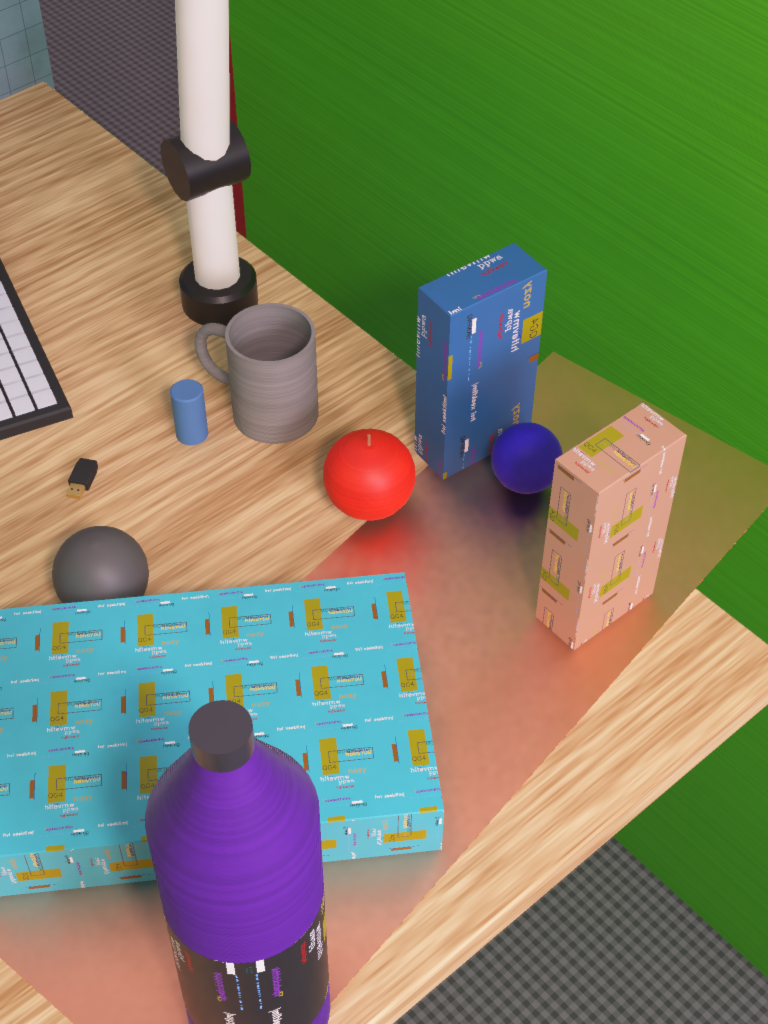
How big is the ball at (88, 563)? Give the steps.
Real size: about 6.7 cm
Edges: (53, 567), (146, 558)
Size in pixels = sqrt((146 - 53)^2 + (567 - 558)^2) = 93 px
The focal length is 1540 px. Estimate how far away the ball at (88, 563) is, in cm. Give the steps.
Distance = focal length * real size / size in pixels = 1540 * 6.7 / 93 = 110.9 cm
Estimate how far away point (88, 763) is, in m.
1.00
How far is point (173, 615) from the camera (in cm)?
108.5
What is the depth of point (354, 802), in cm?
98.6
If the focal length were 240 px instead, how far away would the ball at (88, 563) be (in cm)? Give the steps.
Distance = focal length * real size / size in pixels = 240 * 6.7 / 93 = 17.3 cm
